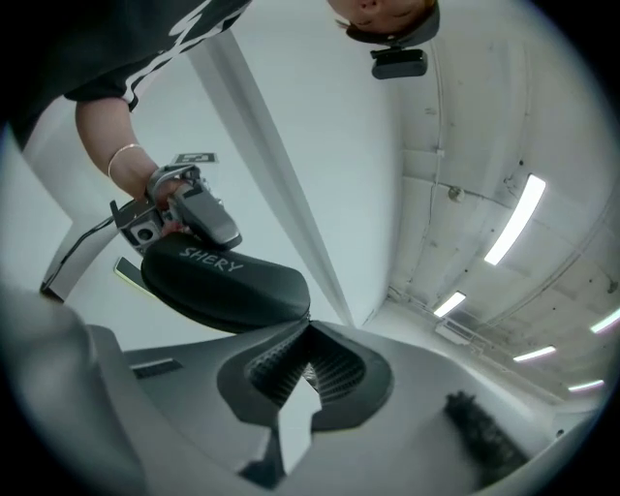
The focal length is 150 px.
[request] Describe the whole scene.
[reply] A fisheye view shows a person in a dark shirt and cap with a grey device at their hand, next to a black case marked with white letters. Dark, textured gripper parts are in the foreground. The room has white walls and a pale ceiling with bright strip lights.
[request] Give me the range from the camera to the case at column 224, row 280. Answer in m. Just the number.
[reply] 0.1
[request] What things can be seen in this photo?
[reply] A black case with white lettering, a person in a dark shirt and cap, a grey hand-held device, gripper parts, white walls and ceiling lights.
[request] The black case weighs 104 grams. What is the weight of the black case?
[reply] The black case weighs 104 grams.
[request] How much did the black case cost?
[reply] The photo doesn't show what the case cost, so I can't tell.
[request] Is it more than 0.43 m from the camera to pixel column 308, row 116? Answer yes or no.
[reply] Yes
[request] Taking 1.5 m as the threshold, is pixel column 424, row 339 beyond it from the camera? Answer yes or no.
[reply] Yes
